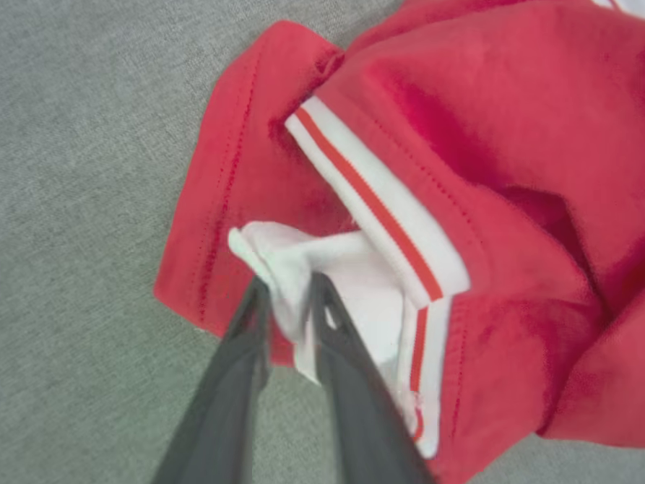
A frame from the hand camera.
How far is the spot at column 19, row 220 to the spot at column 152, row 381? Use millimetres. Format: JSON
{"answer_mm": 76}
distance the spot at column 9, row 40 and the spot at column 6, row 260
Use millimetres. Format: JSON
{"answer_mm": 83}
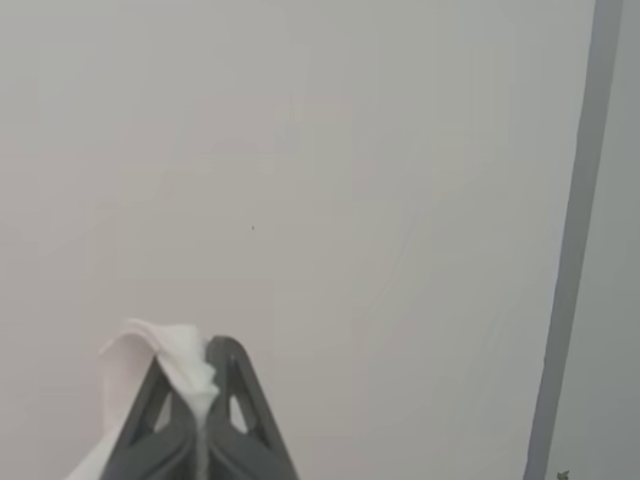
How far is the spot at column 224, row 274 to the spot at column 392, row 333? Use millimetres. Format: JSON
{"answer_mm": 134}
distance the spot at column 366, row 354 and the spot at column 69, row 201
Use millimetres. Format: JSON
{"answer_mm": 257}
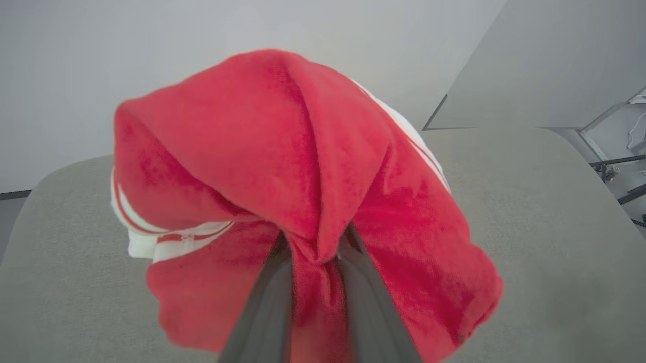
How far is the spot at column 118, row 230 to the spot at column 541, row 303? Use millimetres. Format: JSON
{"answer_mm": 571}
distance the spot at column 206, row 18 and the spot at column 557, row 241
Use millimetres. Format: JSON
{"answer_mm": 682}
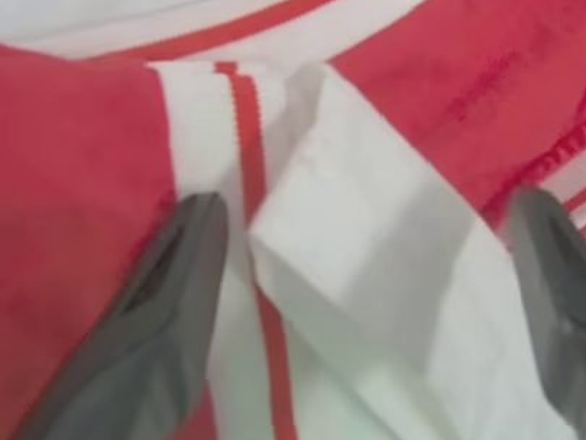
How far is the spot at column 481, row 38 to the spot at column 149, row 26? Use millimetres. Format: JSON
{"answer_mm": 65}
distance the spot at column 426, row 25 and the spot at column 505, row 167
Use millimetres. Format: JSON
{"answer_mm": 35}
